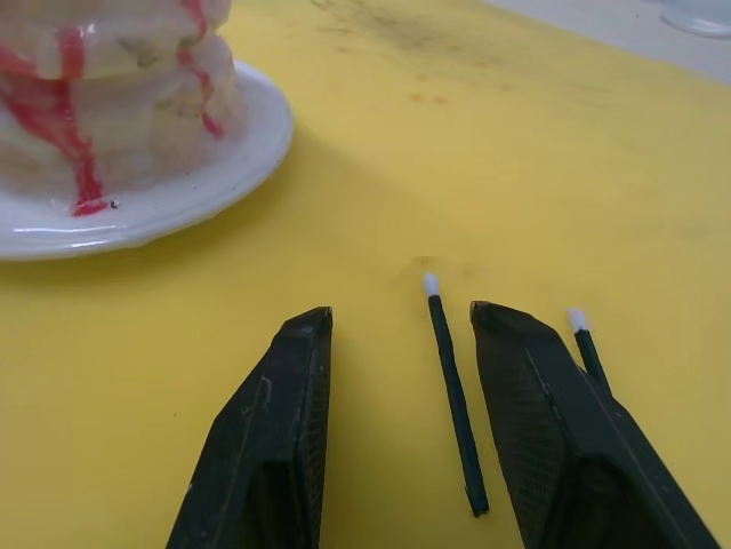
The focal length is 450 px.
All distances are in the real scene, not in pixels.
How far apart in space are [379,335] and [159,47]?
8.2 cm

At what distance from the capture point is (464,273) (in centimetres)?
12.3

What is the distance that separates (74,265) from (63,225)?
0.013 metres

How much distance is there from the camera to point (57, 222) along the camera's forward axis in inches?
4.09

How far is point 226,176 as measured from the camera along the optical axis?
0.118 metres

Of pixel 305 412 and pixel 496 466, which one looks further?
pixel 496 466

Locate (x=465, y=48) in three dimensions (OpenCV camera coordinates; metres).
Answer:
(0.055, -0.124, 0.247)

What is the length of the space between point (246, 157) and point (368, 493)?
90mm

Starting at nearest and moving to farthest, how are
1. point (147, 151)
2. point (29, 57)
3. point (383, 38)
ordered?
point (29, 57) → point (147, 151) → point (383, 38)

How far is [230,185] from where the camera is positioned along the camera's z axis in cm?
11.8

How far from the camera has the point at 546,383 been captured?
66 millimetres

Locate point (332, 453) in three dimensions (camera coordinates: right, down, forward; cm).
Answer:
(-0.7, 3.7, 8.7)

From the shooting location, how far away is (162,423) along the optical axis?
0.291 feet

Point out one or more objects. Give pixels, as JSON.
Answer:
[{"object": "yellow mat", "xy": [480, 150]}]

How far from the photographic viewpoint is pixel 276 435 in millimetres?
60

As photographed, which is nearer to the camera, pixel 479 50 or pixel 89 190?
pixel 89 190

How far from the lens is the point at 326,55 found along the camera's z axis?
220 mm

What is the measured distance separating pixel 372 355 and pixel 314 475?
3.9cm
